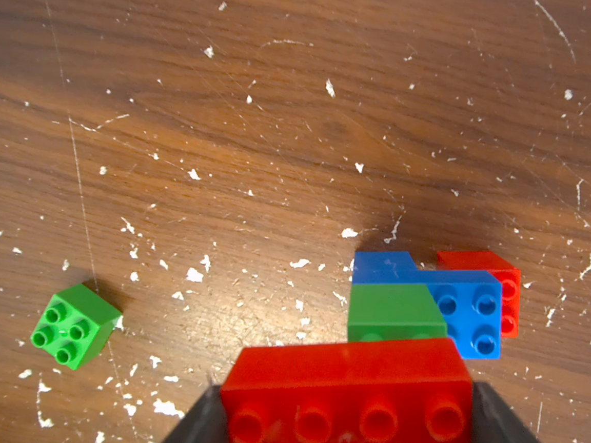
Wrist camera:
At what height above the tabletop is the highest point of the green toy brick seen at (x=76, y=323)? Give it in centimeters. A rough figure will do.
It reaches 2 centimetres.
